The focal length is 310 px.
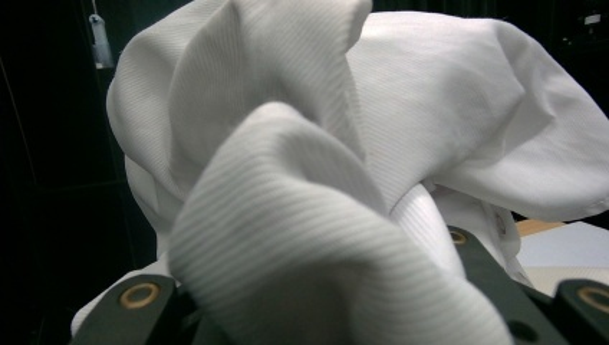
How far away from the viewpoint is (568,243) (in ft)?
1.820

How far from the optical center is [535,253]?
0.538 m

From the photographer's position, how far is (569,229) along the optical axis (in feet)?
1.971

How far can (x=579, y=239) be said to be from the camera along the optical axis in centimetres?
56.4
